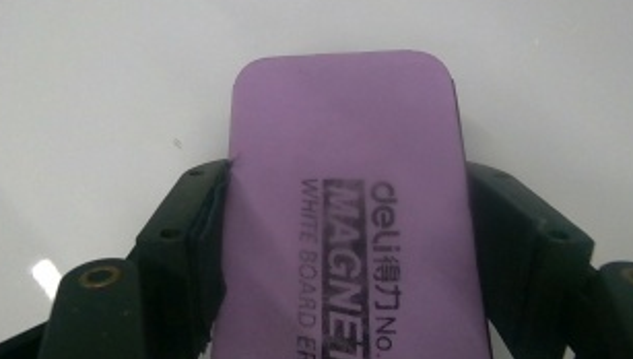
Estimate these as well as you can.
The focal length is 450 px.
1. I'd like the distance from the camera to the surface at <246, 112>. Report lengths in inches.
4.0 inches
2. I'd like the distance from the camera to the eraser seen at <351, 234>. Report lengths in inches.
3.4 inches
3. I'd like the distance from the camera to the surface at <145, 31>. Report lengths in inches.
5.9 inches
